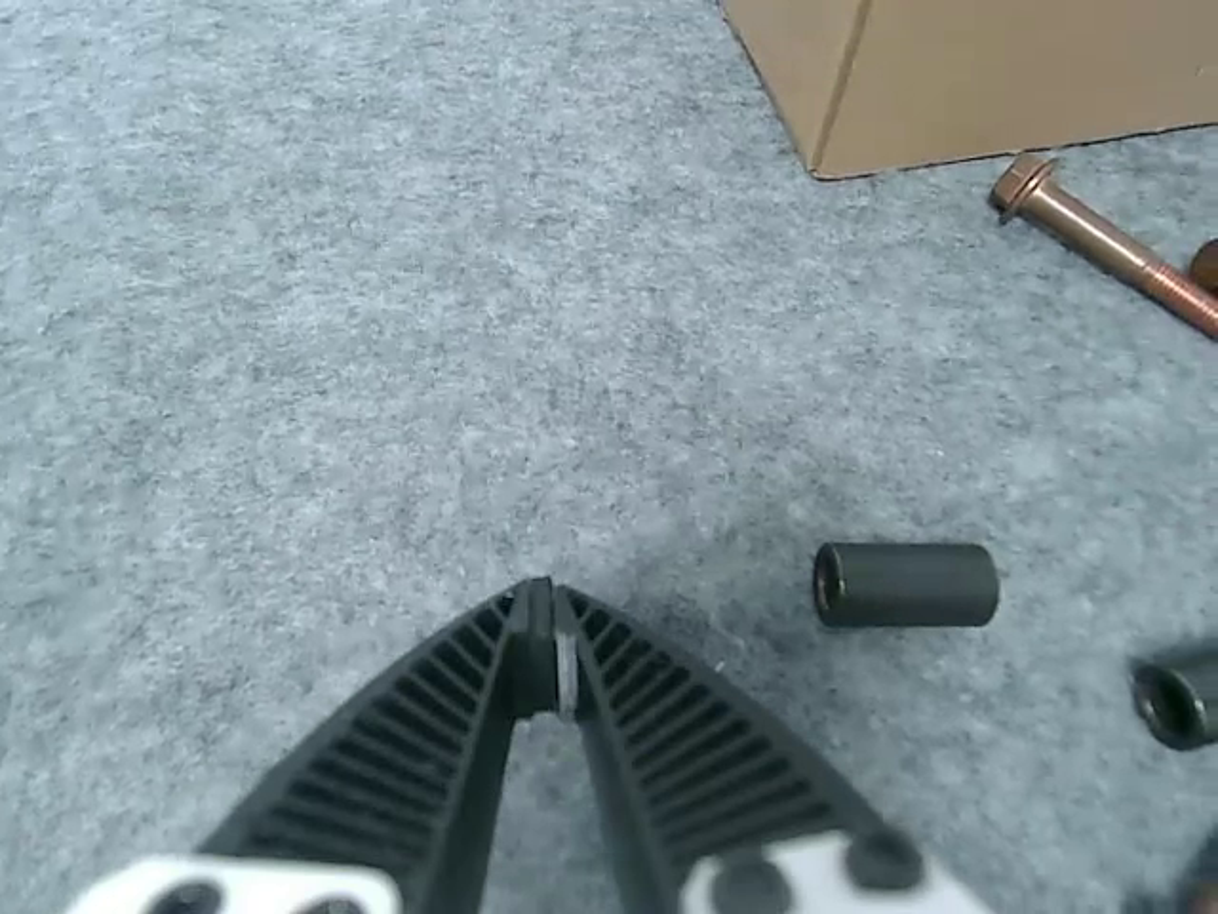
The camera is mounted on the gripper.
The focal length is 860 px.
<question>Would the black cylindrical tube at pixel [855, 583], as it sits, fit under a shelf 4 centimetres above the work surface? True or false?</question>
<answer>True.</answer>
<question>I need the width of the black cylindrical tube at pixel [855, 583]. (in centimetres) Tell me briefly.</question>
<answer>About 1.7 centimetres across.</answer>
